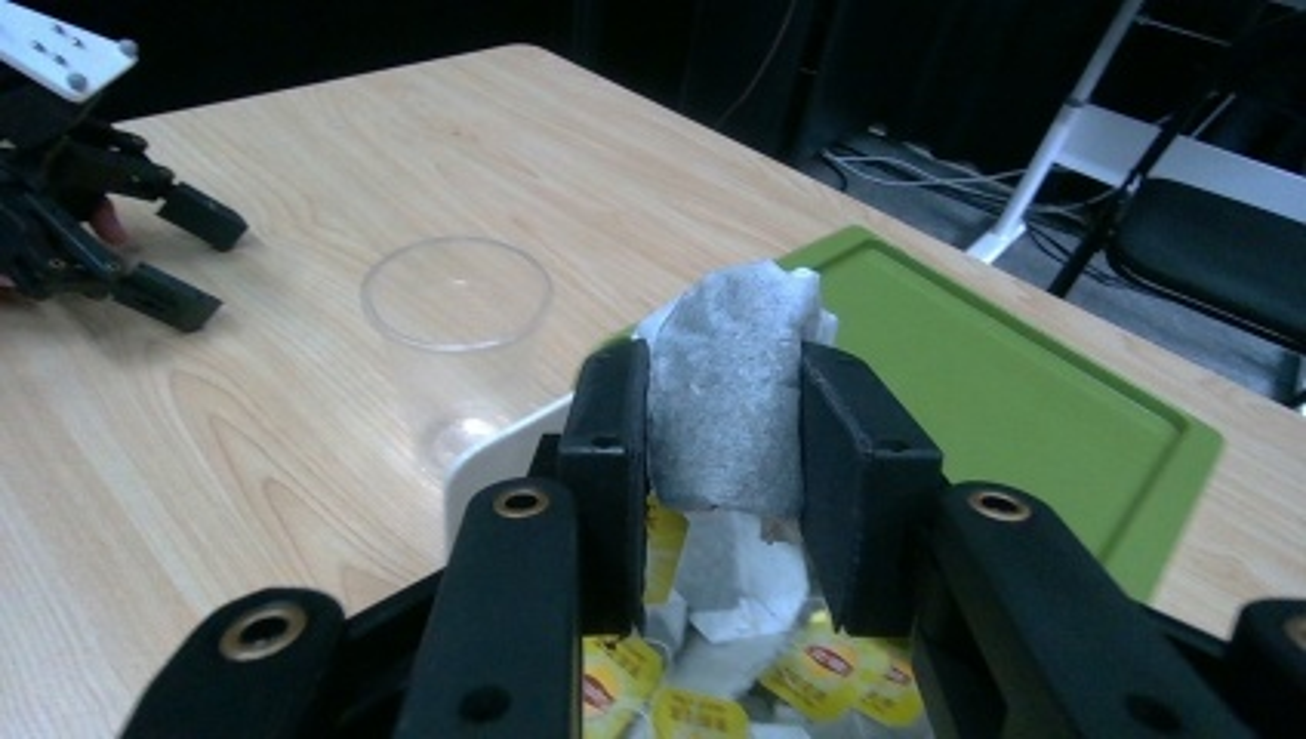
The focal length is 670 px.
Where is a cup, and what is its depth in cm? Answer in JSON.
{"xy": [460, 287], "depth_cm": 29.2}
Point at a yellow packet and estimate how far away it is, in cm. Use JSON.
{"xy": [700, 706], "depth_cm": 16.9}
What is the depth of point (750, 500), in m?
0.10
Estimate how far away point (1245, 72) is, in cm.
147.6
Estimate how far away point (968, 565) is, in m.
0.06
